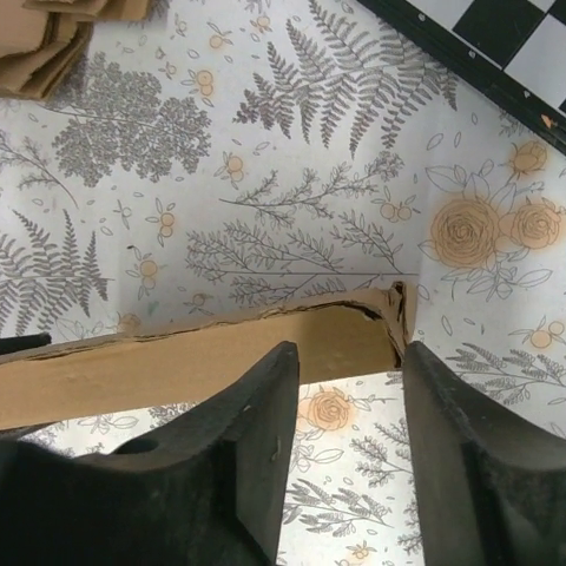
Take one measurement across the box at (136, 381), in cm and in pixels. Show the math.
True size ≈ 2.9 cm
Opposite edges: (129, 335), (141, 407)
Size in the image = √((141 - 129)² + (407 - 335)²) = 73 px
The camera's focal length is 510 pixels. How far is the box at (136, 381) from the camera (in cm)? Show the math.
Distance = focal length · true size / size in the image = 510 · 2.9 / 73 = 20.3 cm
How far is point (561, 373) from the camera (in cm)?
30.1
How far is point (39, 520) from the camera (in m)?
0.03
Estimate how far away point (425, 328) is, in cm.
31.5
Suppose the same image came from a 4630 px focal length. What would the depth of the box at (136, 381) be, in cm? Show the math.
Distance = focal length · true size / size in the image = 4630 · 2.9 / 73 = 183.9 cm
